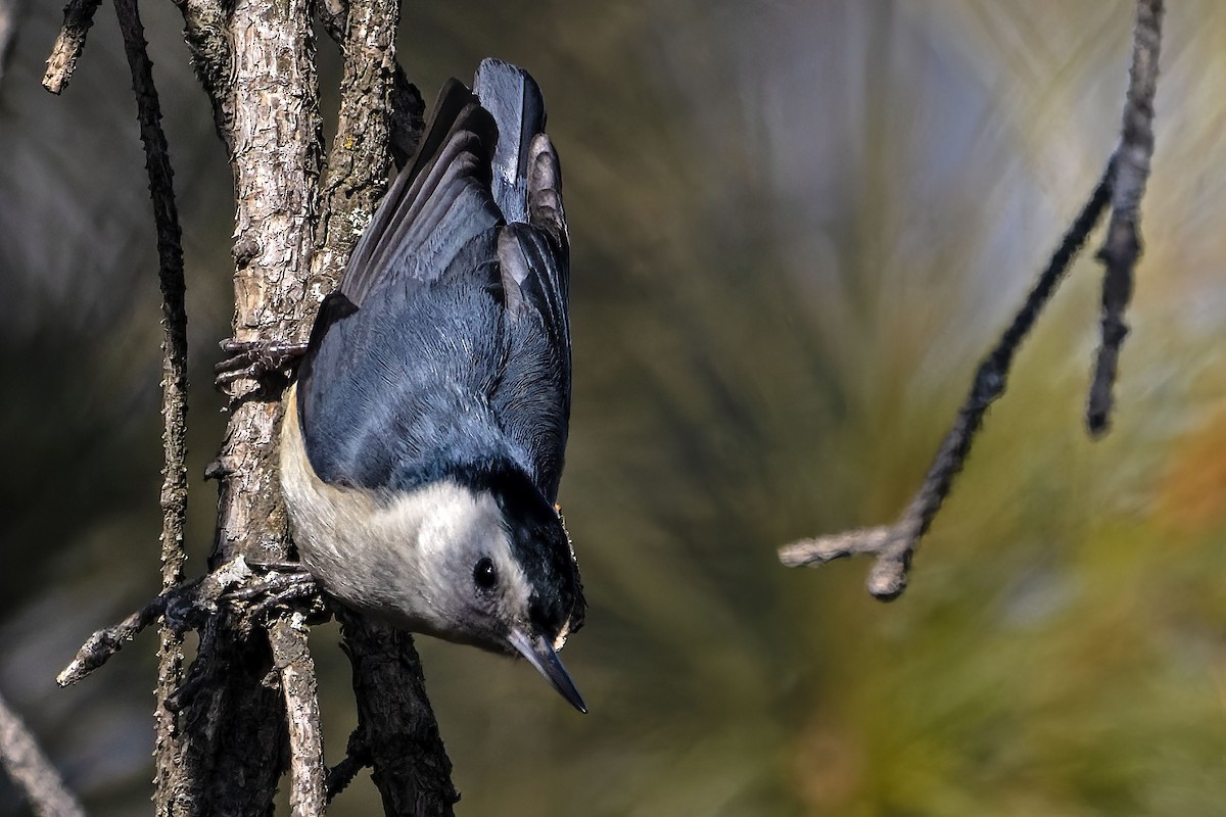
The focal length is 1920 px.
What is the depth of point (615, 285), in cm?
42.1
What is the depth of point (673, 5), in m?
0.429
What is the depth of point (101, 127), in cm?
42.9
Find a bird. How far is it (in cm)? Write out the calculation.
Position in the image: (446, 392)
Edge pixels: (431, 632), (480, 63)
Apparent size = √((480 - 431)² + (632 - 63)²) = 571 px
Actual size ≈ 10.8 cm
Distance from the camera = focal length × actual size / apparent size = 1920 × 10.8 / 571 = 36.3 cm
